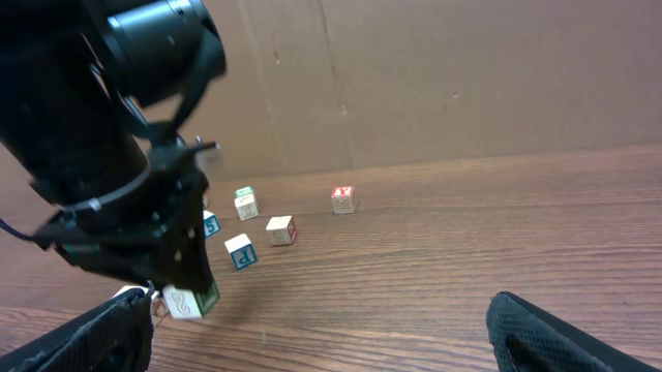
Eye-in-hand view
Checking: how far is the spot at pixel 136,279 from my camera right now? (Unit: cm) Reply in plain English.
Answer:
I'd estimate 24.5 cm.
Where along the depth axis is the spot at pixel 426,188, counting from the camera? (Unit: cm) Reply in plain English.
Answer:
Its depth is about 52.0 cm.
dist the spot at pixel 151,270 to the spot at pixel 504,301? (Unit: cm) Reply in plain English.
Answer:
Straight line: 20.7 cm.
Estimate the distance between the camera and the spot at pixel 504,301. (Unit: cm) Reply in plain English.
Answer:
8.8 cm.
What's the camera's distance to the spot at pixel 123,157? (Unit: cm) Reply in plain English.
Answer:
It's about 20.0 cm away.
